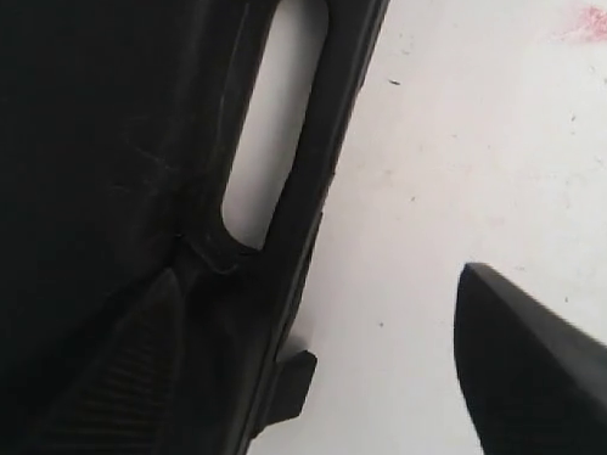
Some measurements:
distance camera point (x=164, y=83)
That's 17.1 cm.
How far apart, point to point, are point (x=389, y=150) and point (x=131, y=229)?
My estimate is 9.4 cm.
What distance is point (x=366, y=343) from the camera at?
Roughly 23.6 cm from the viewpoint.
Distance from camera: which is greater, point (x=389, y=150) or point (x=577, y=366)?
It would be point (x=389, y=150).
Depth reading at point (x=131, y=229)?
18.3 cm from the camera.
Distance of point (x=274, y=252) from camera < 30 cm?
yes
Estimate depth: point (x=134, y=222).
The depth is 18.3 cm.
